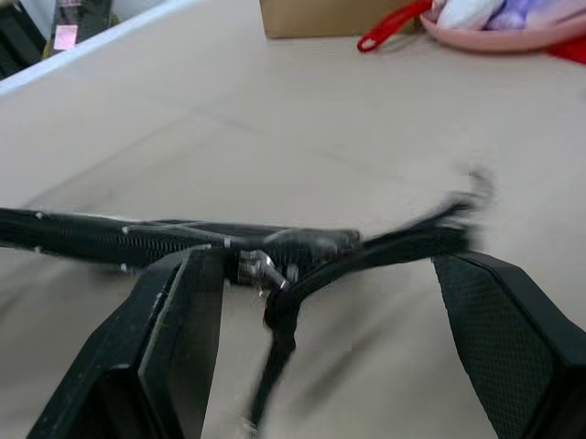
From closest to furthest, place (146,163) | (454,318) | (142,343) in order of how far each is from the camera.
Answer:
1. (142,343)
2. (454,318)
3. (146,163)

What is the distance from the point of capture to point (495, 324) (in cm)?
7.1

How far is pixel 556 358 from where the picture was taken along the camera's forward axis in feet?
0.19

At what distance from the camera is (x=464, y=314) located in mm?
83

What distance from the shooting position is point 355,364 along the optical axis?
0.479ft

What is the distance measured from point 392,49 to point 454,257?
38.4 cm

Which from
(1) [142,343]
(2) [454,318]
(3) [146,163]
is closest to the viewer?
(1) [142,343]

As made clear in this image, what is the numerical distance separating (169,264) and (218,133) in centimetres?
30.5

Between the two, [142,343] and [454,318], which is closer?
[142,343]

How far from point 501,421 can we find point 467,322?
2.0 centimetres

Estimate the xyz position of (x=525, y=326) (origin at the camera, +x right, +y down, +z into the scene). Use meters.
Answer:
(0.042, 0.019, 0.063)

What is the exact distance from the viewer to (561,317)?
6.3cm

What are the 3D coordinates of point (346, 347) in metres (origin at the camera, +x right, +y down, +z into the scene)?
(0.024, 0.053, 0.151)

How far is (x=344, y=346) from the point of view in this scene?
151 millimetres

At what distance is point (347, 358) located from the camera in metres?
0.15

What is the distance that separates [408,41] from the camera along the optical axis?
0.41 m

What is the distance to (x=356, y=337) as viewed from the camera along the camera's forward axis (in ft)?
0.50

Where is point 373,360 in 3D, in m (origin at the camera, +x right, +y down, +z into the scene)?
(0.034, 0.057, 0.144)

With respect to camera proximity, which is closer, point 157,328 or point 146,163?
point 157,328

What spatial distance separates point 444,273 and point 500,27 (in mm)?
371

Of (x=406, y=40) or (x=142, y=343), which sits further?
(x=406, y=40)

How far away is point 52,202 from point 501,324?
14.83 inches

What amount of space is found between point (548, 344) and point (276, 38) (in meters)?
0.53
